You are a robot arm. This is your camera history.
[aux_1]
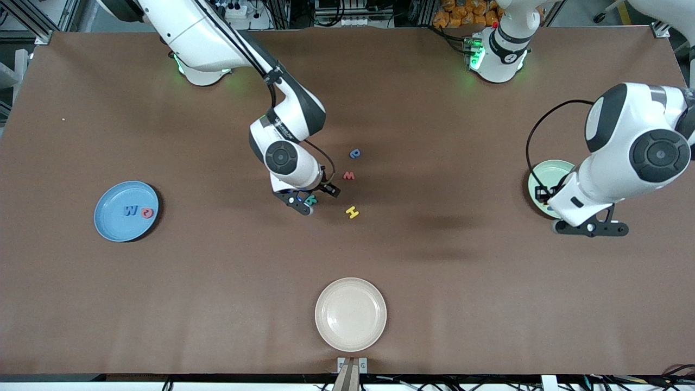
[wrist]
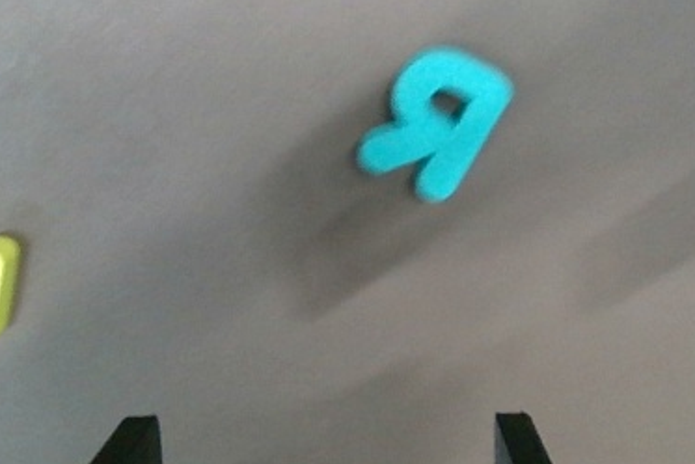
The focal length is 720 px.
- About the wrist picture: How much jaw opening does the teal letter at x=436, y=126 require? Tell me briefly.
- 2.5 cm wide.
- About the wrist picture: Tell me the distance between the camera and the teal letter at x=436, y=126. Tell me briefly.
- 17.3 cm, roughly.
